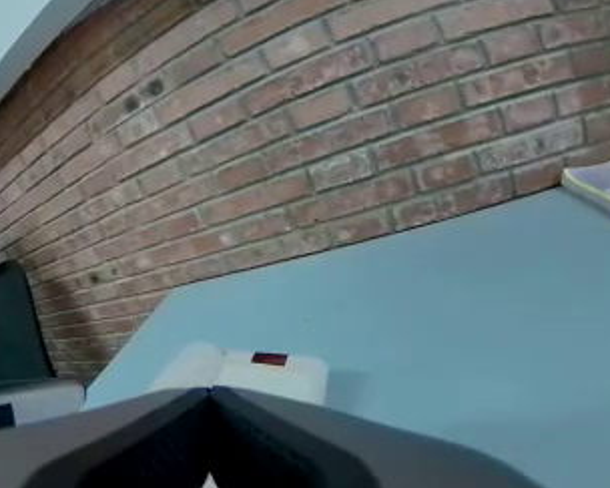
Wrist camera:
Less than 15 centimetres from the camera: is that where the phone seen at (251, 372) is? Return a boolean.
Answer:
false
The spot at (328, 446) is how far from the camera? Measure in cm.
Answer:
~6.6 centimetres
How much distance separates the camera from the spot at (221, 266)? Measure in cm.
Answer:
~67.4 centimetres
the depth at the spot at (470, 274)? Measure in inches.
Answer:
~16.7 inches
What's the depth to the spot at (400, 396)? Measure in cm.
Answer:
~29.8 centimetres
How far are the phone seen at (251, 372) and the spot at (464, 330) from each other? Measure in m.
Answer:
~0.245 metres
